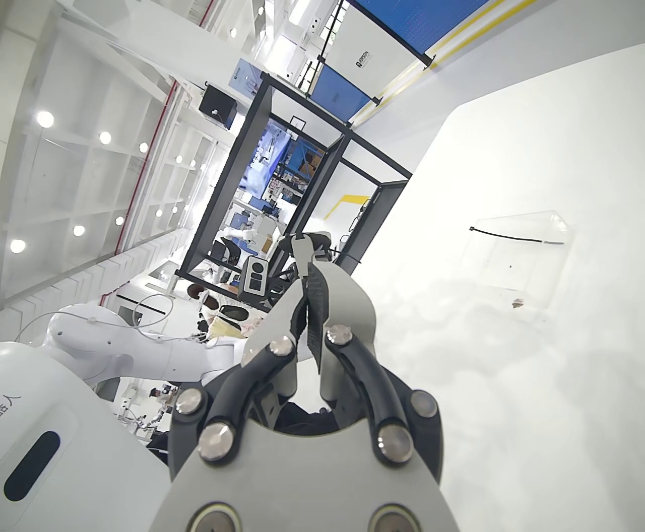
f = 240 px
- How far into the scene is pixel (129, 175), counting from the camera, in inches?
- The estimated depth of pixel (129, 175) from the camera is 148.2 in.
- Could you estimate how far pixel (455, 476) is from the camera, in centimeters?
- Pixel (455, 476) is at a depth of 24.4 cm.
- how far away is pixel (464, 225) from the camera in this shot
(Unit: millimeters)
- From the lens, pixel (464, 225) is about 390 mm away.
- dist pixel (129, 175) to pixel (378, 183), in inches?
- The vector from pixel (129, 175) to pixel (378, 183) has a length of 168.6 in.
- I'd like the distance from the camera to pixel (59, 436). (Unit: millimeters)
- The range from the camera to pixel (59, 436) is 228 mm.
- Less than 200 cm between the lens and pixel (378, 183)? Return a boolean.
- true
